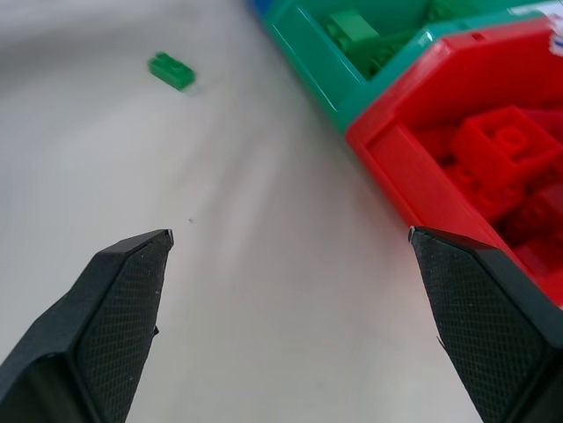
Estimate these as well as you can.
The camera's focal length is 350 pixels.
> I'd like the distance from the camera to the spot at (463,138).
16.5 centimeters
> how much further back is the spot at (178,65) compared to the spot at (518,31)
8.7 centimeters
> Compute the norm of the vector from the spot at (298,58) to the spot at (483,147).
12.1 centimeters
